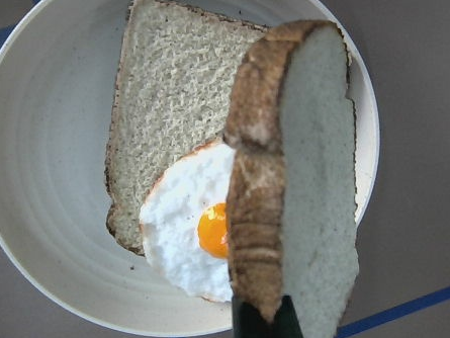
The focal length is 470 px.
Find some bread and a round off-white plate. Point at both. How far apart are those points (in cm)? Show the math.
Bread: pixel (182, 52), depth ≈ 22.2 cm
Round off-white plate: pixel (46, 100), depth ≈ 22.9 cm
Difference across the image ≈ 7.1 cm
Depth difference = 22.9 - 22.2 = 0.7 cm
Straight-line distance = sqrt(difference across the image^2 + depth difference^2) = sqrt(7.1^2 + 0.7^2) = 7.1 cm
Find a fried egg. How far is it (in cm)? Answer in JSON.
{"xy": [182, 222], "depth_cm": 24.1}
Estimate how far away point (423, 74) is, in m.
0.27
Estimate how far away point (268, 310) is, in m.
0.14
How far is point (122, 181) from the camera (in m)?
0.24
